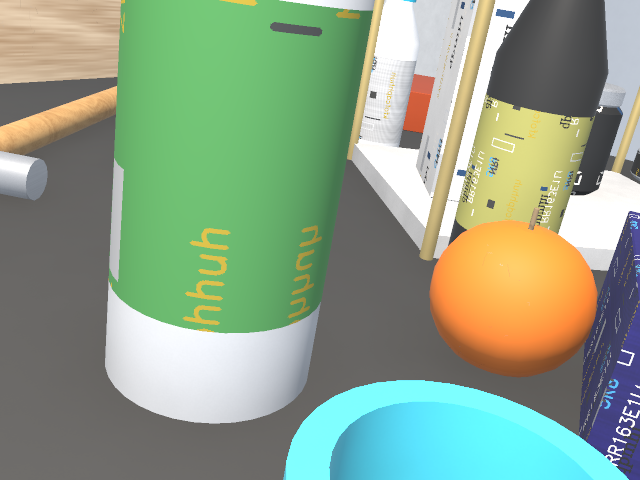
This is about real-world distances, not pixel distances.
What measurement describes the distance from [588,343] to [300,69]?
0.227 meters

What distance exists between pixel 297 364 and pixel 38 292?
14.1cm

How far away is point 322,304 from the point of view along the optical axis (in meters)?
0.362

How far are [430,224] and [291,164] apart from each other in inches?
8.90

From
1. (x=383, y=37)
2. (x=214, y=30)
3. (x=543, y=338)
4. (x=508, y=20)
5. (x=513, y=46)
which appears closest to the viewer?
(x=214, y=30)

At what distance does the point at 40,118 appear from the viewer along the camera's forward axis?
0.520 meters

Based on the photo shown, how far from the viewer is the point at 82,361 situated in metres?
0.281

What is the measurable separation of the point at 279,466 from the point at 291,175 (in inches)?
4.09

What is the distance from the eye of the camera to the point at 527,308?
0.935 ft

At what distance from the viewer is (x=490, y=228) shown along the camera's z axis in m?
0.311

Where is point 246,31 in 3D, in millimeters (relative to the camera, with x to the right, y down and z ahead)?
(-22, -63, 203)

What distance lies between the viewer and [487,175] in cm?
37.4

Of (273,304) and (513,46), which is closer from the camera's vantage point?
(273,304)

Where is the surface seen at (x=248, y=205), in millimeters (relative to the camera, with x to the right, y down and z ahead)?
(-24, -12, 225)

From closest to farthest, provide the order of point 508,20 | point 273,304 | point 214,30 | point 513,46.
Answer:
point 214,30, point 273,304, point 513,46, point 508,20

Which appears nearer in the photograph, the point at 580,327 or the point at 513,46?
the point at 580,327

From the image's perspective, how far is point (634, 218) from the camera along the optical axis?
335 mm

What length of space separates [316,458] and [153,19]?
13.9 centimetres

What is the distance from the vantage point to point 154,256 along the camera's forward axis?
235 mm

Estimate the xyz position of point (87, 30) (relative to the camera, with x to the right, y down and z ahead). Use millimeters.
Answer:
(-270, -243, 783)

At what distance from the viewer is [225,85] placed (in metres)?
0.209

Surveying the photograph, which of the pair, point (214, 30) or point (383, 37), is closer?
point (214, 30)

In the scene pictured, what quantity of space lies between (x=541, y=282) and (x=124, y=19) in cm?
19.3
